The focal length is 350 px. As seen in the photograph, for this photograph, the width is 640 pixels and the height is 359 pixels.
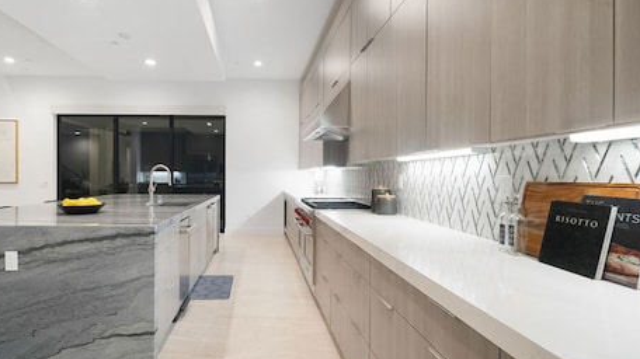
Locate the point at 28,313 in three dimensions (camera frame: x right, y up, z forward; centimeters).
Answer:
(-174, -80, 185)

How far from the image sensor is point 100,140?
20.1 feet

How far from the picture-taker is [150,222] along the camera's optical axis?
2.11 meters

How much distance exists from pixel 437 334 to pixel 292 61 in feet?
17.3

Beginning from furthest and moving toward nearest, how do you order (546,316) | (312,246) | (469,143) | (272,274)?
1. (272,274)
2. (312,246)
3. (469,143)
4. (546,316)

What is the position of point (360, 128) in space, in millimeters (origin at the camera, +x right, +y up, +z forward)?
(304, 423, 2932)

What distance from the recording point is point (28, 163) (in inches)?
226

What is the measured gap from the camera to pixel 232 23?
167 inches

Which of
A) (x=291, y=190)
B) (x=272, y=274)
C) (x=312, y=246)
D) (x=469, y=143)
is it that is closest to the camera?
(x=469, y=143)

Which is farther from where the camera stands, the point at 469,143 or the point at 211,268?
the point at 211,268

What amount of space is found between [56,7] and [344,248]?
11.9 feet

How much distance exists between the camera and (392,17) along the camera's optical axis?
7.21 ft

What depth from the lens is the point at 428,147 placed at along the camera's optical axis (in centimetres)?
181

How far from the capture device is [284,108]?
22.0 ft

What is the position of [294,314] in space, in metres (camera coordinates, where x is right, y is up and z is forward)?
(-0.25, -1.18, 3.03)

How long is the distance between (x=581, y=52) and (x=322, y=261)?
231 centimetres

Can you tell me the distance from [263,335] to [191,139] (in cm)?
482

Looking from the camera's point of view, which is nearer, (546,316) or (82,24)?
(546,316)

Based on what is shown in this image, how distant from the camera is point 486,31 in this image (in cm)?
138

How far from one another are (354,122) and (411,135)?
1167mm

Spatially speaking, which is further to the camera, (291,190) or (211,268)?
(291,190)

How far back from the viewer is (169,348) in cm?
232

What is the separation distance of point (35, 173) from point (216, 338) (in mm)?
5711
